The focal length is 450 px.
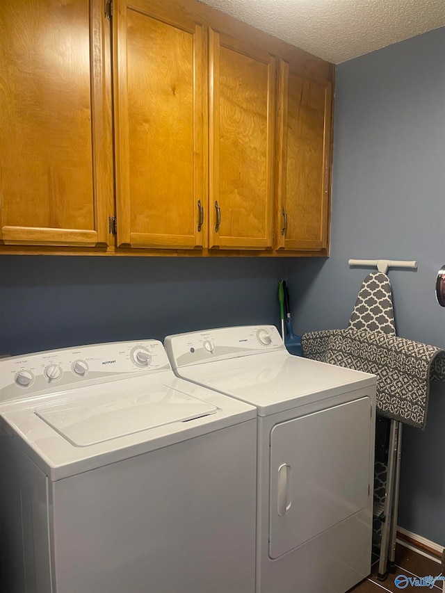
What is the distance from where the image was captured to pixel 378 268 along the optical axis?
224 centimetres

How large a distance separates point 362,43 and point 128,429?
2010 millimetres

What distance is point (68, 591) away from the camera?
1.14 meters

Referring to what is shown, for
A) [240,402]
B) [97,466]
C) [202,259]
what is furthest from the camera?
[202,259]

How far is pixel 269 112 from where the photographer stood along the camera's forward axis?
2.05m

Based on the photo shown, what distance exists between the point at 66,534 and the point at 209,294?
143cm

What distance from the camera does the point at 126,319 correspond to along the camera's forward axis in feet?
6.74

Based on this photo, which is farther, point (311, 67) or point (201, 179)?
point (311, 67)

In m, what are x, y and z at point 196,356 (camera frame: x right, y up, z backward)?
(-0.11, -0.27, -1.96)

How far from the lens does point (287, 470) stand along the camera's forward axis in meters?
1.59

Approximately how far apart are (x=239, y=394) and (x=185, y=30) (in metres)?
1.41

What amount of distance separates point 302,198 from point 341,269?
45 cm

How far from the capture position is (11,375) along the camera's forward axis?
1.49 meters

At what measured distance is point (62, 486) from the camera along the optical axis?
1.11 meters

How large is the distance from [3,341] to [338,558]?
1.61 metres

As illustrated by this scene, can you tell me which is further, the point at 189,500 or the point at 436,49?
the point at 436,49

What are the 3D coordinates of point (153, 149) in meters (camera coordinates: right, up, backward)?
(-0.26, 0.55, -1.67)

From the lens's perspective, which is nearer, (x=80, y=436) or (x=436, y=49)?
(x=80, y=436)

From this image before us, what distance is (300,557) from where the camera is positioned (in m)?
1.69

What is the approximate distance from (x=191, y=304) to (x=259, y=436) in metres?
0.93

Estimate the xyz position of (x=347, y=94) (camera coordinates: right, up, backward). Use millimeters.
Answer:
(649, 1052, -2326)

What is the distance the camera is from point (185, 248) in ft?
5.96

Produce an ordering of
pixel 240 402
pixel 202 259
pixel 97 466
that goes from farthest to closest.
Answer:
pixel 202 259
pixel 240 402
pixel 97 466
